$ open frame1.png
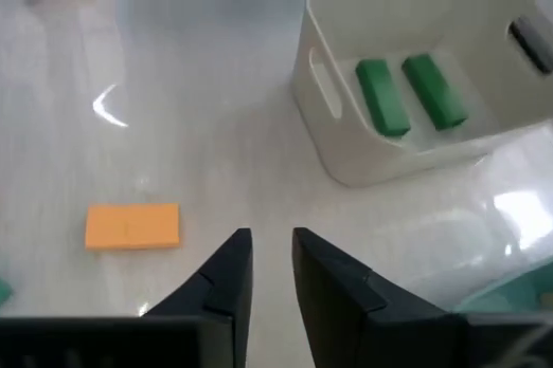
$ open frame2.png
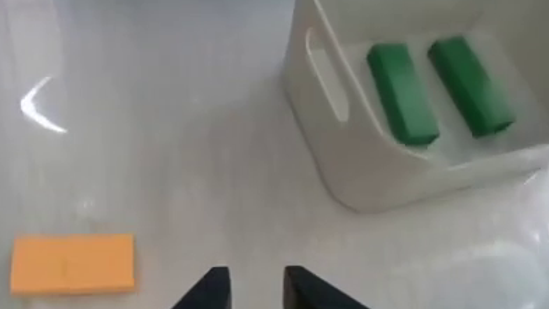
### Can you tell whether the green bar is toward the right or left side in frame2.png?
right

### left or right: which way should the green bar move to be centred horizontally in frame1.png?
left

